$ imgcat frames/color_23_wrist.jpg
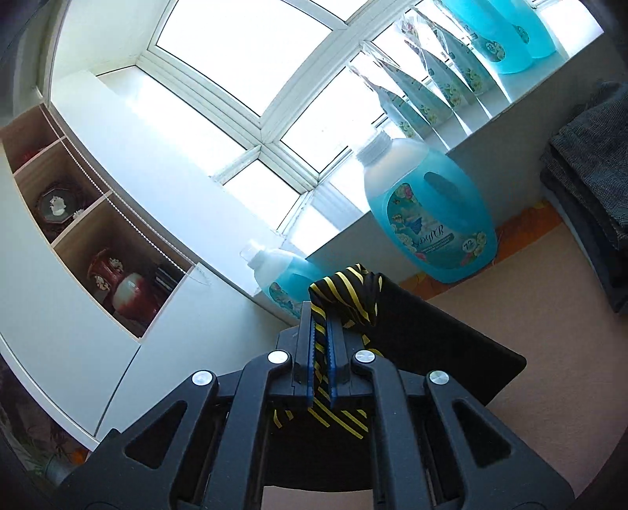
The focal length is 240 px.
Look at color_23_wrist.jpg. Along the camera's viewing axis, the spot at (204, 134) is 41.6 inches out.
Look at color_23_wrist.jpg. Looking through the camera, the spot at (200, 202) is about 30.2 inches away.
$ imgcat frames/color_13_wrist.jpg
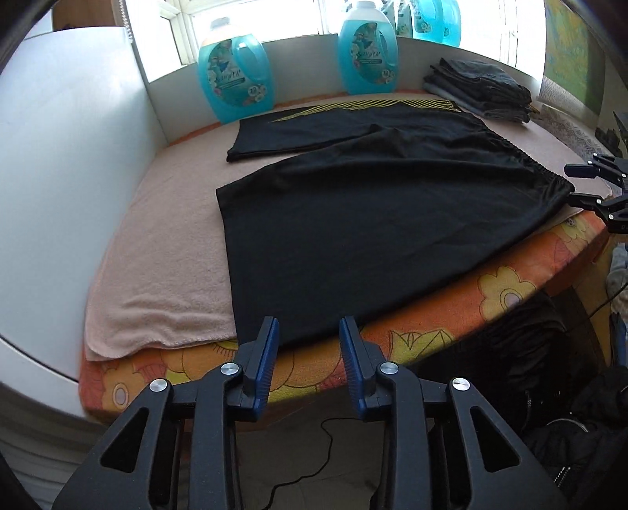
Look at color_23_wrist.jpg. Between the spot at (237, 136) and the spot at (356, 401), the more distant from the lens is the spot at (237, 136).
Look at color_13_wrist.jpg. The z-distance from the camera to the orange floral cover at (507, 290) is 5.7 inches.
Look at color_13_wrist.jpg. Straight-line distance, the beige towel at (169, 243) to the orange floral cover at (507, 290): 12.8 inches.
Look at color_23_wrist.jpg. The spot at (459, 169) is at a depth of 10.6 inches.
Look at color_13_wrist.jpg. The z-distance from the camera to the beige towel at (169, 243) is 9.1 inches.
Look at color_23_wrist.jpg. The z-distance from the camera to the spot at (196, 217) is 28.8 inches.
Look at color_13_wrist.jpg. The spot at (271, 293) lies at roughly 6.8 inches from the camera.
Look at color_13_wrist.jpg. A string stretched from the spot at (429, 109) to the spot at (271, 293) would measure 19.8 inches.
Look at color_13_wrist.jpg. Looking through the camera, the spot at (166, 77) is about 15.6 inches away.
